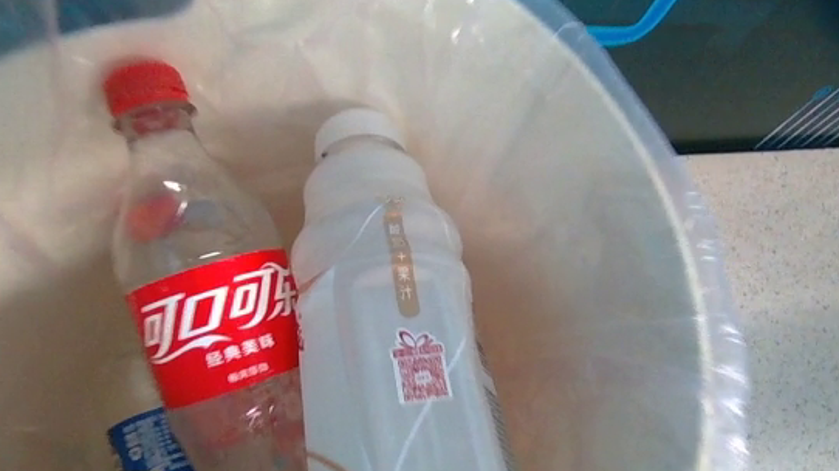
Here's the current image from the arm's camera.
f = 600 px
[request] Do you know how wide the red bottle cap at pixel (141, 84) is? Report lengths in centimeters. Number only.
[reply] 1.8
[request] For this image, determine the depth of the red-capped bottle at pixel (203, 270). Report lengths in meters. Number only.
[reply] 0.210
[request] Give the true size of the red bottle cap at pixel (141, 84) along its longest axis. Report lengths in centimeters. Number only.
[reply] 2.8
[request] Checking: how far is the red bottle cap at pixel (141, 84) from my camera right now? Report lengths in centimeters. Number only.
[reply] 22.9
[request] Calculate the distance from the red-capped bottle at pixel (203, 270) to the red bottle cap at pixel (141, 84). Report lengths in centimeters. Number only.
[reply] 8.1
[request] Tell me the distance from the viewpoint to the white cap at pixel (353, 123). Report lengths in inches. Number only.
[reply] 10.2
